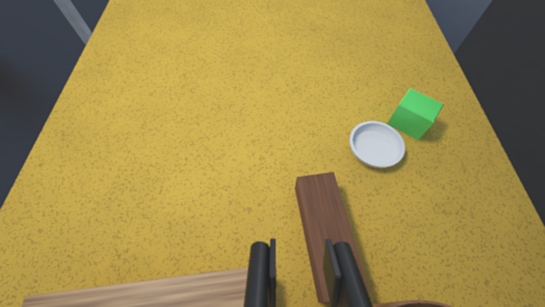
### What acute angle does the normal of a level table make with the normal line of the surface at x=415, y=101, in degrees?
About 0°

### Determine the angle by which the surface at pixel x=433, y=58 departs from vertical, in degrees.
About 90°

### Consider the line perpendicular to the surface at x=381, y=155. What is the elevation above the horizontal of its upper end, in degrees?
About 90°

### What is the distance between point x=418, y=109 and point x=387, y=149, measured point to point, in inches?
About 2 inches

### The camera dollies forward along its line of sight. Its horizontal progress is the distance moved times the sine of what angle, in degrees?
About 30°

